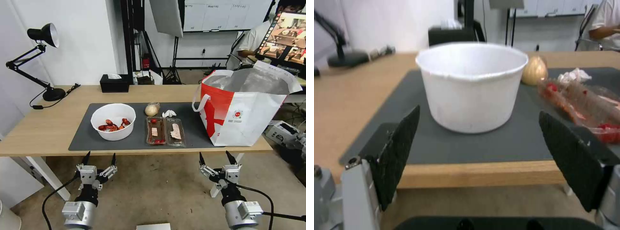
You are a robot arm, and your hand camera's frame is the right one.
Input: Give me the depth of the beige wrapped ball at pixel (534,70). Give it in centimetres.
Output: approximately 45.2 cm
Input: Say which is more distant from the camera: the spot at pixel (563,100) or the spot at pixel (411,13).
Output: the spot at pixel (411,13)
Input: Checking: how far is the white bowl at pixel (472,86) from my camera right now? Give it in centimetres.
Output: approximately 25.0 cm
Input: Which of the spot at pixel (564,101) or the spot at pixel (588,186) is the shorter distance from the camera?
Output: the spot at pixel (588,186)
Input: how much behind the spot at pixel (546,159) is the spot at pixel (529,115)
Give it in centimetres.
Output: approximately 10.1 cm
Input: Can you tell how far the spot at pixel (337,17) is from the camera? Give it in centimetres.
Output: approximately 75.0 cm
